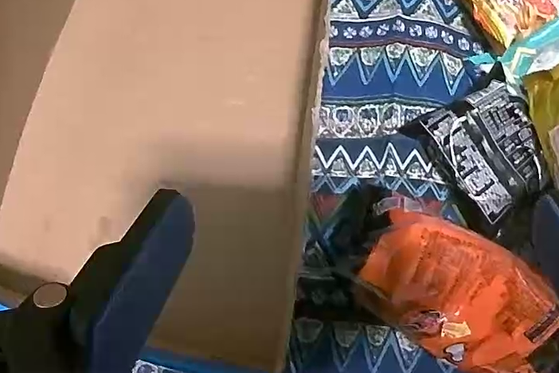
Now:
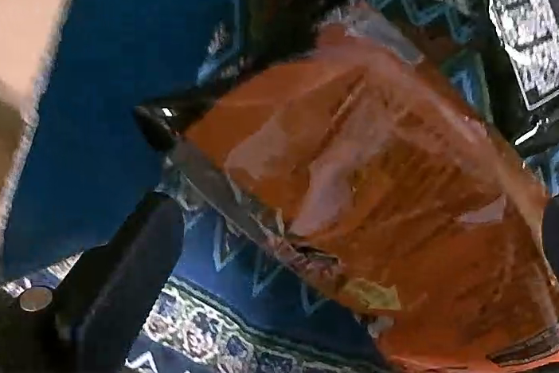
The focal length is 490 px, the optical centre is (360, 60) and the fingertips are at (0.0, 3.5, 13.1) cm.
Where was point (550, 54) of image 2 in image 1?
[496, 191]
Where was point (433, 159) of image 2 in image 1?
[471, 254]
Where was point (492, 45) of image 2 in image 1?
[461, 197]
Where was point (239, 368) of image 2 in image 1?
out of view
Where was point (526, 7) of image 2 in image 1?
[476, 171]
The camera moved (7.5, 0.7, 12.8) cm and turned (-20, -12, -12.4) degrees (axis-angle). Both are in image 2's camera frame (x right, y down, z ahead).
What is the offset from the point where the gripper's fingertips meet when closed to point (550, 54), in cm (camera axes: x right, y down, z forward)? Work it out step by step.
In image 1: (496, 191)
Lens distortion: small
Corrected for the turn = (496, 191) rotated by (20, 12, 12.4) degrees = (592, 59)
Disparity in x = 592 − 550 = 42 px
Pixels from centre = 592 − 360 = 232 px
Depth = (focal length × move right − pixels from centre × move ahead) / disparity = (490 × 7.5 − 232 × 12.8) / 42 = (3675 − 2969.6) / 42 = 705.4 / 42 = 16.8 cm
Right of the camera ≈ 6.9 cm
Down from the camera ≈ -0.2 cm
From the fingertips = (right, down, depth) − fingertips = (6.9, -0.2, 16.8) − (0.0, 3.5, 13.1) = (6.9, -3.7, 3.7) cm
Would closing now pinch that exact spot? no
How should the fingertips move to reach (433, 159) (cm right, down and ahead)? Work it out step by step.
In image 1: (471, 254)
Lens distortion: noticeable, but triangulation still works here
Corrected for the turn = (471, 254) rotated by (20, 12, 12.4) degrees = (545, 110)
Disparity in x = 545 − 433 = 112 px
Pixels from centre = 545 − 360 = 185 px
Depth = (focal length × move right − pixels from centre × move ahead) / disparity = (490 × 7.5 − 185 × 12.8) / 112 = (3675 − 2368) / 112 = 1307 / 112 = 11.7 cm
Right of the camera = (x − centre x) × depth / focal length = (433 − 360) × 11.7 / 490 = 1.7 cm
Down from the camera = (y − centre y) × depth / focal length = (159 − 60) × 11.7 / 490 = 2.4 cm
From the fingertips = (right, down, depth) − fingertips = (1.7, 2.4, 11.7) − (0.0, 3.5, 13.1) = (1.7, -1.1, -1.4) cm
Would closing now pinch that exact spot? maybe
